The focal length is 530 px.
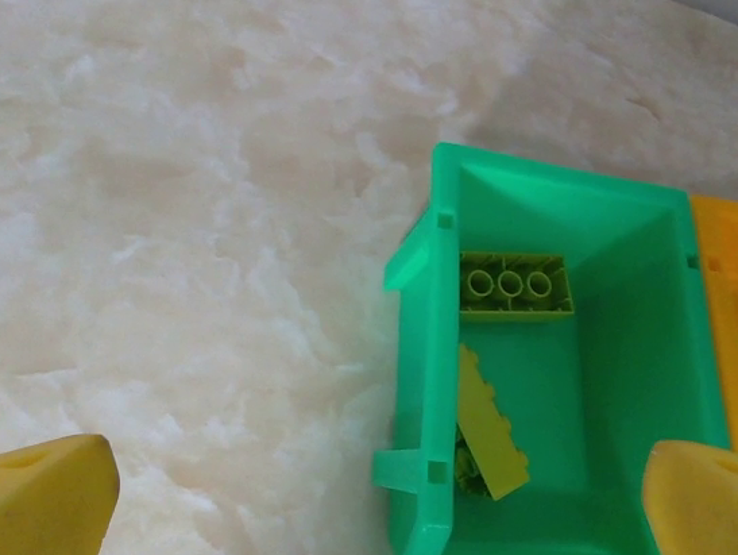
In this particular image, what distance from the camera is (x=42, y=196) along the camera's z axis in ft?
0.813

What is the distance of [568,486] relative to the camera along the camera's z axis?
0.839 ft

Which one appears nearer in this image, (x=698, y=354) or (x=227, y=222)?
(x=698, y=354)

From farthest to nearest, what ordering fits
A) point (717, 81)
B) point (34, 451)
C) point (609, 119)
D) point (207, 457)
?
point (717, 81)
point (609, 119)
point (207, 457)
point (34, 451)

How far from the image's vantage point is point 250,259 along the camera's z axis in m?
0.260

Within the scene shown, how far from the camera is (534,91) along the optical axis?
0.339 meters

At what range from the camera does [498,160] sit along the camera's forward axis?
0.701ft

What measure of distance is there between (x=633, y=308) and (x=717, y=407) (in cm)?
5.8

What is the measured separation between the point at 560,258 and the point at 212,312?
17.4 centimetres

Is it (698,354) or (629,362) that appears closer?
(698,354)

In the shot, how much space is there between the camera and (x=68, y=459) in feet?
0.266

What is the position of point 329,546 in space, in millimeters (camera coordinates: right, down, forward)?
(-17, 115, 227)

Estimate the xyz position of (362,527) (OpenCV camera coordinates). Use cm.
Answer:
(-0.3, 10.9, 23.2)

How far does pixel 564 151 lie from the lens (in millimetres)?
328

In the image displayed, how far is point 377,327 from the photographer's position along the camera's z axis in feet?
0.865

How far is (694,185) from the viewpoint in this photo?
34.4cm

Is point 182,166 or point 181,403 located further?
point 182,166

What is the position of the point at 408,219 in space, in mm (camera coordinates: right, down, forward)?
(21, -31, 287)

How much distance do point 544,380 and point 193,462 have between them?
0.566ft

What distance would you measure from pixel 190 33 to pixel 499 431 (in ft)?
0.868

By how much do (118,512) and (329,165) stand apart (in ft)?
0.621

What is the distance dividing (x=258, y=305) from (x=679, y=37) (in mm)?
372

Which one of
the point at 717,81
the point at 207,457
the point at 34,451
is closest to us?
the point at 34,451
